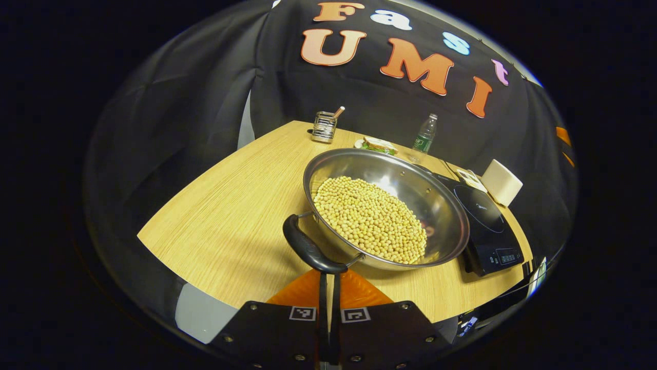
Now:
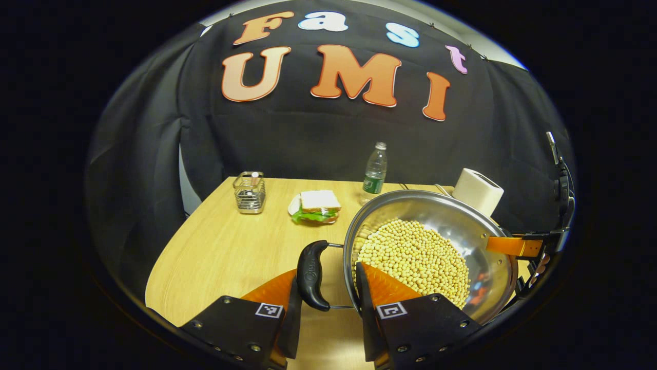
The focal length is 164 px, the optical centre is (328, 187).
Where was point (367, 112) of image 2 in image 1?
[422, 95]
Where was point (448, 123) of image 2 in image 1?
[487, 121]
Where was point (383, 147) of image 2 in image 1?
[435, 117]
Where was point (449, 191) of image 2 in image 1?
[478, 178]
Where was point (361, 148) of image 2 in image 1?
[412, 122]
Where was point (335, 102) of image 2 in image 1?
[398, 81]
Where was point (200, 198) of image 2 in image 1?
[254, 140]
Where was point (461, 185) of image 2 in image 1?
[488, 174]
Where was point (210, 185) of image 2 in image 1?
[269, 127]
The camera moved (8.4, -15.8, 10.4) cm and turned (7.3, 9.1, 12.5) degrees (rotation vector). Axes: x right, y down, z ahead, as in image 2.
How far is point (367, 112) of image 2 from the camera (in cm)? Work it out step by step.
Match in image 1: (422, 95)
Lens distortion: too large to triangulate
Depth by eye ~ 59.8 cm
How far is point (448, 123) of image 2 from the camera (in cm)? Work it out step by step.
Match in image 1: (487, 121)
Lens distortion: too large to triangulate
Depth by eye ~ 55.4 cm
